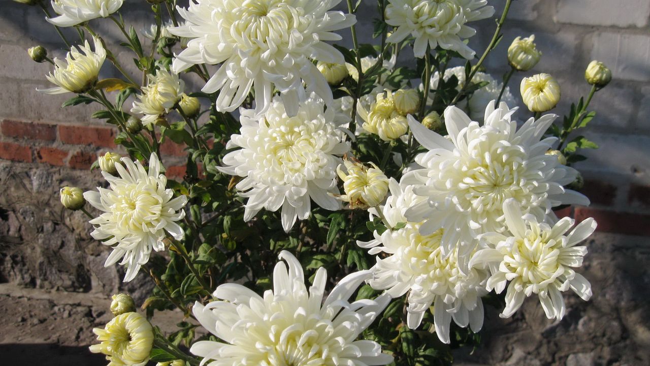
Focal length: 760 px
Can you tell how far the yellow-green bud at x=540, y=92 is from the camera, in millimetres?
About 624 millimetres.
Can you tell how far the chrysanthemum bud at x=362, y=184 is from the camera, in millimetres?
About 555 millimetres.
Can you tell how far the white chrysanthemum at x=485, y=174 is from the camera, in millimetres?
About 505 millimetres.
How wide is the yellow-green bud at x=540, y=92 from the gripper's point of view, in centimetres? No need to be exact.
About 3 centimetres, judging by the image.
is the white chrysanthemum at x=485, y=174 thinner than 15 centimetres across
yes
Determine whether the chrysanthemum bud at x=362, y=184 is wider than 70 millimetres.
no
